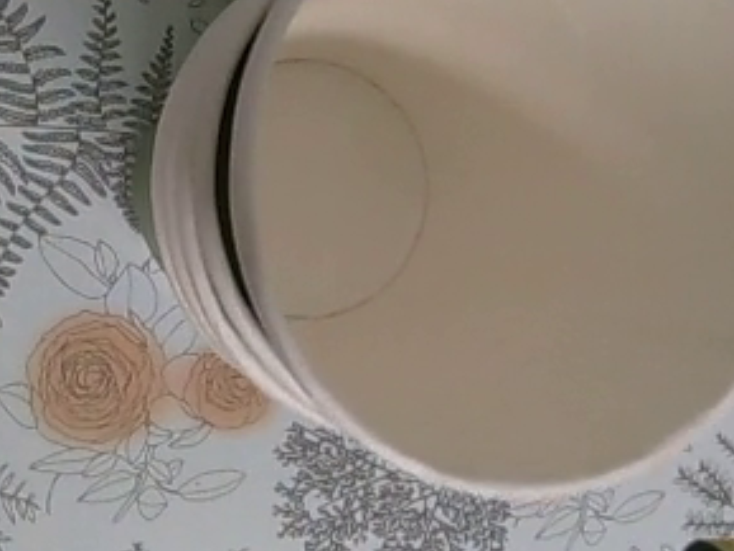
Q: Is the spot at pixel (565, 209) less than 0.4 metres out from the lens? Answer yes or no.
A: yes
Q: Could you check which is nearer to the camera, the spot at pixel (623, 227) or the spot at pixel (638, 412)?
A: the spot at pixel (638, 412)
Q: Length of the straight line joining the spot at pixel (661, 476) and the spot at pixel (623, 227)? Give it in metres.
A: 0.202 metres
Q: Please compute the straight-line distance between the spot at pixel (641, 270) and the spot at pixel (638, 412). Give it in metres.
A: 0.032 metres
